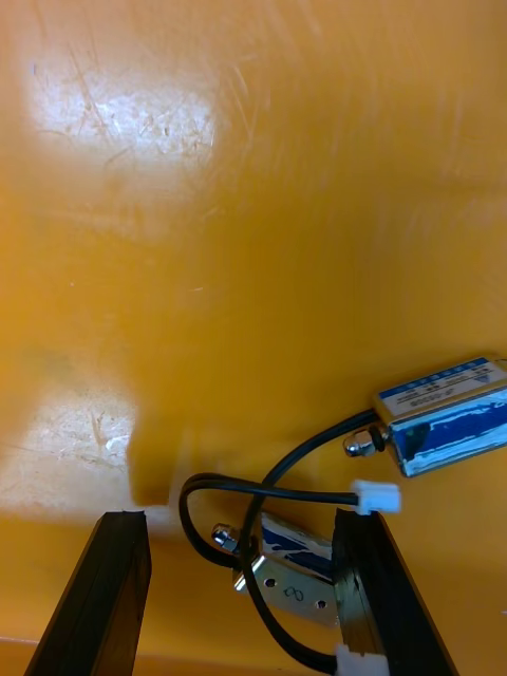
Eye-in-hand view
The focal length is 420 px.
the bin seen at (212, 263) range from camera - 8.9 centimeters
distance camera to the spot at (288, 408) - 10.0 centimeters
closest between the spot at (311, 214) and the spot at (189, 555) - The spot at (311, 214)
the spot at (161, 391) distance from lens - 9.9 centimeters
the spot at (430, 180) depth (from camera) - 8.2 centimeters
